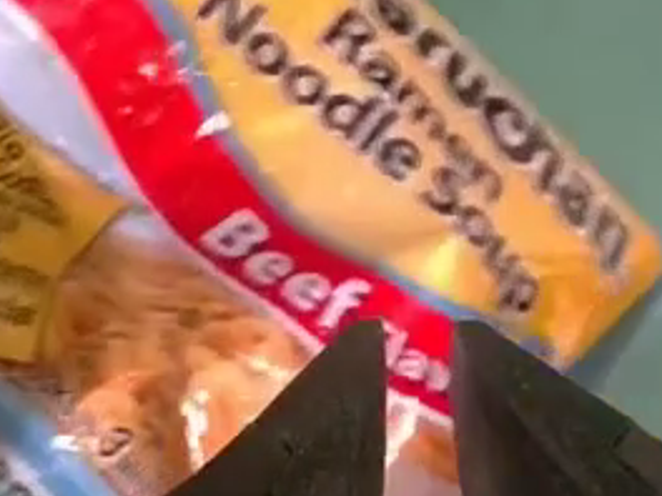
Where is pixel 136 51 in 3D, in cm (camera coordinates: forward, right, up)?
(11.2, -2.7, 2.7)

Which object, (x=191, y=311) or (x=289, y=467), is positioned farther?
(x=191, y=311)

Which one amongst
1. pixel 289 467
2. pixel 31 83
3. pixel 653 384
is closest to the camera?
pixel 289 467

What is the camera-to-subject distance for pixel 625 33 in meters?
0.21

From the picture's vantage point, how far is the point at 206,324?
0.12 m

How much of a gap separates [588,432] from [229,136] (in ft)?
0.21

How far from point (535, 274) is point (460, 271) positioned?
0.01 metres

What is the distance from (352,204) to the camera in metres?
0.12

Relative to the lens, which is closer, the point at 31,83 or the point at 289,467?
the point at 289,467

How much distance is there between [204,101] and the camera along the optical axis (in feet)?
0.38

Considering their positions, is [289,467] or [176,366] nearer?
[289,467]

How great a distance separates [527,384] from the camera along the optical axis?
84mm

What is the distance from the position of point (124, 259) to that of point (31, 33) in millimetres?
34

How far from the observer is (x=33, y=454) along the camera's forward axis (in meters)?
0.13

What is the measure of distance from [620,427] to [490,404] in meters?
0.01

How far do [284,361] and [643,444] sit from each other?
0.06 metres

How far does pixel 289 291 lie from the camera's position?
0.12 metres

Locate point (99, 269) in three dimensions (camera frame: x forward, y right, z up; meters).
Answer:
(0.121, -0.034, -0.003)

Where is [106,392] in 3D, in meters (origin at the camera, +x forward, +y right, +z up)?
(0.125, -0.034, -0.022)

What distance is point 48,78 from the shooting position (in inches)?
4.27

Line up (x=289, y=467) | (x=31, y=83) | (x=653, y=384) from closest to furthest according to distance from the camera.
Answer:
(x=289, y=467) < (x=31, y=83) < (x=653, y=384)

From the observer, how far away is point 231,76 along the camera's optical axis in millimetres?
116

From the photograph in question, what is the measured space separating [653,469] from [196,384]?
7.3cm
